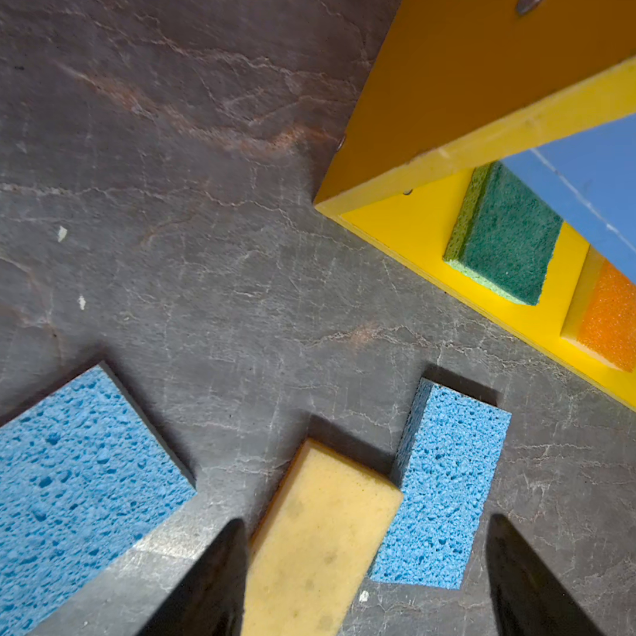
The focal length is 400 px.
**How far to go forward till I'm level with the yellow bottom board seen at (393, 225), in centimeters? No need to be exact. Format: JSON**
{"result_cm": 17}

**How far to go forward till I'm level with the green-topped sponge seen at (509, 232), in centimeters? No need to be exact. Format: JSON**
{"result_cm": 18}

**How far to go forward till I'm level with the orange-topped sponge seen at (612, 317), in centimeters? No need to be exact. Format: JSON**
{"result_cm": 20}

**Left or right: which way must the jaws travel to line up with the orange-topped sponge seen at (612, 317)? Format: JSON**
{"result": "right"}

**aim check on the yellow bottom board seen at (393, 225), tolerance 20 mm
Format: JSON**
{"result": false}

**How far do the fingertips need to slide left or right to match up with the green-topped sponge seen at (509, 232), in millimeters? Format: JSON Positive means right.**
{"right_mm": 92}

